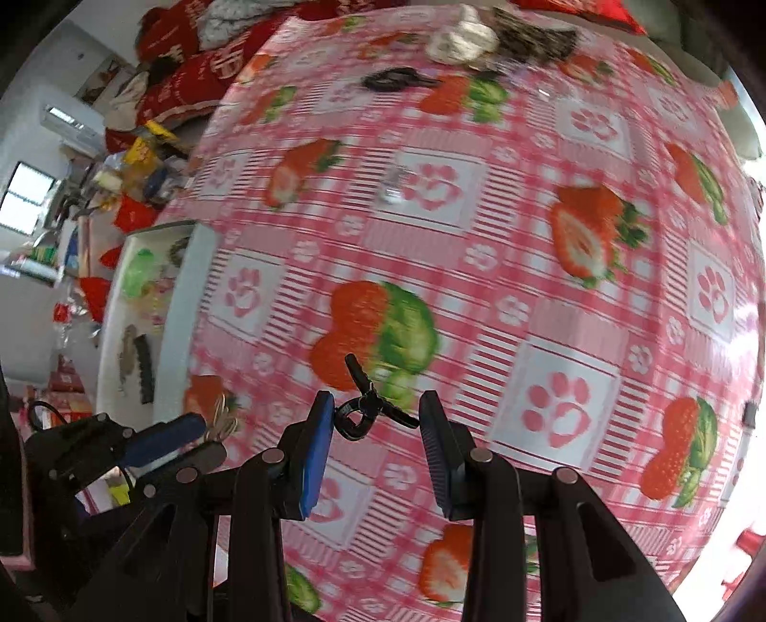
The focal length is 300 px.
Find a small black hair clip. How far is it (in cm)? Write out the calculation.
Position in the image: (367, 405)
Edge pixels: (339, 433), (378, 394)
Size in the image = √((378 - 339)² + (433 - 394)²) = 55 px
Physical size ≈ 2.4 cm
Depth = focal length × physical size / size in the image = 300 × 2.4 / 55 = 13.1 cm
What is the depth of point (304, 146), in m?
0.251
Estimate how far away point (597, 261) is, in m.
0.151
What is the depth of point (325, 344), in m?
0.204
